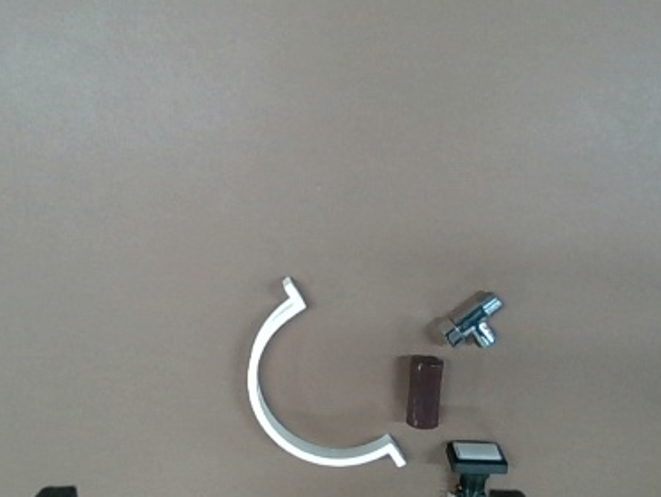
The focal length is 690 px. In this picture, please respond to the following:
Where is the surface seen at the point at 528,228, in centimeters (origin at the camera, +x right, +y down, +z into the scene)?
(17.7, -1.7, 61.9)

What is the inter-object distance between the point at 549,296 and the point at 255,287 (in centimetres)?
26.6

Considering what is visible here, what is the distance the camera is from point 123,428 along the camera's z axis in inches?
24.60

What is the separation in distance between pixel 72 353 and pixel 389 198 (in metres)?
0.314

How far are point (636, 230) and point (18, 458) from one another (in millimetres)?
601

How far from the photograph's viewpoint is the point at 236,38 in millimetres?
582

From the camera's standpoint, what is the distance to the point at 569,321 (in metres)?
0.633

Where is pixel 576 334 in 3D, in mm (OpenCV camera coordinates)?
(227, 79, 635)

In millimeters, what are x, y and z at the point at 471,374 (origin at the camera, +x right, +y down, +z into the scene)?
(130, 117, 635)

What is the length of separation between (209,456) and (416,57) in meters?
0.403

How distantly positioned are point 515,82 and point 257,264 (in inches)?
10.79

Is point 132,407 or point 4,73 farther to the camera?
point 132,407

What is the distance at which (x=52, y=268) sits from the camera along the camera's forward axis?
1.972 feet

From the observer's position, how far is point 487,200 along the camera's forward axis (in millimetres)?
613

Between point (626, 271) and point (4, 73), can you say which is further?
point (626, 271)

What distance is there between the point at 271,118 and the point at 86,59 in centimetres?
16.2

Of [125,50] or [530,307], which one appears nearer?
[125,50]

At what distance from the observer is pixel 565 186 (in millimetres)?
615

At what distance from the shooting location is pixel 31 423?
62.0 cm

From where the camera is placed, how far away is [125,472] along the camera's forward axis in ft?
2.070

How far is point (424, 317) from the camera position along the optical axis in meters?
0.625
